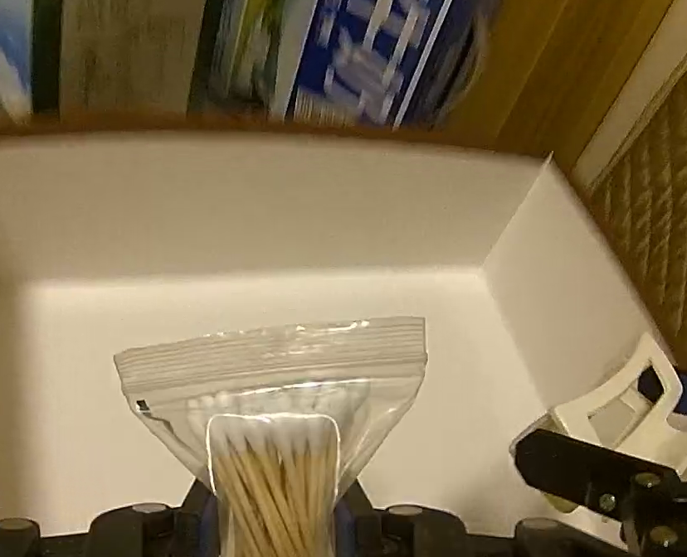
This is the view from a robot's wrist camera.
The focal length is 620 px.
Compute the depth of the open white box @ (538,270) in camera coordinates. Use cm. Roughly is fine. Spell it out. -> Thirty-nine centimetres.
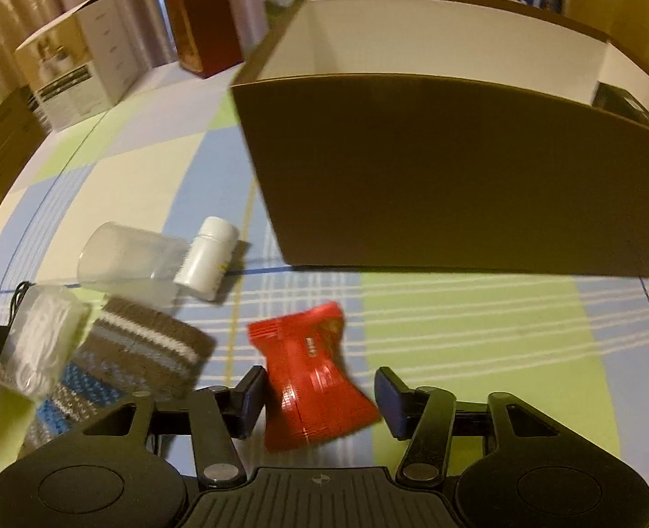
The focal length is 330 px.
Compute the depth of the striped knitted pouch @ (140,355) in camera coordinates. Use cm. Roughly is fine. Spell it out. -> Seventeen centimetres.
